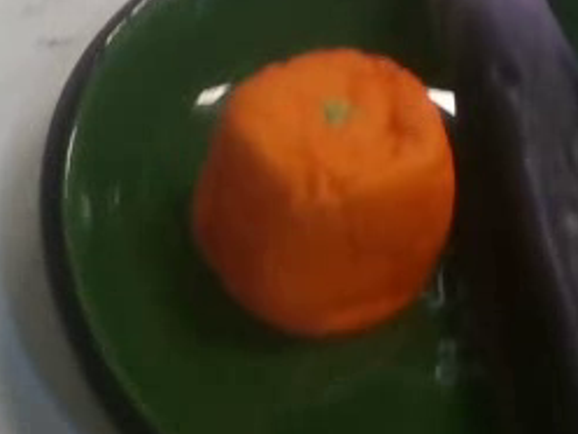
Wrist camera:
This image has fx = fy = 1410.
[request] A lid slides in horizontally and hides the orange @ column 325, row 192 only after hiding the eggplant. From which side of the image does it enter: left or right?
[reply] Right.
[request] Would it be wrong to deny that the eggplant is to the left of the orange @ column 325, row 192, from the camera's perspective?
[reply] No.
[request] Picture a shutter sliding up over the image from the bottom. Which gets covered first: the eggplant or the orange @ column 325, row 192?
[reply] The eggplant.
